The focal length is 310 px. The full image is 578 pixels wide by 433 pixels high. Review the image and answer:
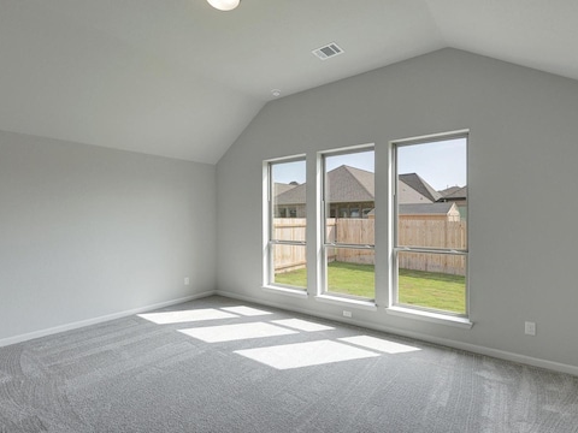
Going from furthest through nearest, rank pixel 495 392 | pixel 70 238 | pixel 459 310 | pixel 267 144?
1. pixel 267 144
2. pixel 70 238
3. pixel 459 310
4. pixel 495 392

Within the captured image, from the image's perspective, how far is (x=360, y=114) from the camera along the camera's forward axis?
3.90 meters

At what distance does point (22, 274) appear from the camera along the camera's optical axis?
3670mm

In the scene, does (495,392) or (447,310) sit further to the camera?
(447,310)

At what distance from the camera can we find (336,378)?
2725 millimetres

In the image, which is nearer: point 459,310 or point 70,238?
point 459,310

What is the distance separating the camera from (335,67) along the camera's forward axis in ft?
12.1

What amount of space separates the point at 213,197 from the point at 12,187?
272cm

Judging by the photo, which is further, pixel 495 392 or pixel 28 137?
pixel 28 137

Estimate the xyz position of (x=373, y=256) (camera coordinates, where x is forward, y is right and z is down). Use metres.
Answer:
(3.93, 1.10, 0.52)

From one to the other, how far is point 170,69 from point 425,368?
166 inches

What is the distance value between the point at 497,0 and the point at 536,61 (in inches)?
39.4

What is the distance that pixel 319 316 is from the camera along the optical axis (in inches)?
170

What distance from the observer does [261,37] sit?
3.08 meters

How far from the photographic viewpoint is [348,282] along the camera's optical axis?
4.25 m

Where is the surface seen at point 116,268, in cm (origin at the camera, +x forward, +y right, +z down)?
(449, -244, 74)

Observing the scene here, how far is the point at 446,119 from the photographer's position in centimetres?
329

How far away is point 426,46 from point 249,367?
374cm

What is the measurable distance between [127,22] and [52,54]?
844mm

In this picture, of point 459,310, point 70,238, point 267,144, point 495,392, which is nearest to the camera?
point 495,392

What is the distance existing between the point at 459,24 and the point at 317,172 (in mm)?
2302

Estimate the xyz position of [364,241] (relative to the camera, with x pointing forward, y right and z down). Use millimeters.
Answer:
(4048, 1000, 324)

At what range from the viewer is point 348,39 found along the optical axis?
10.1 feet
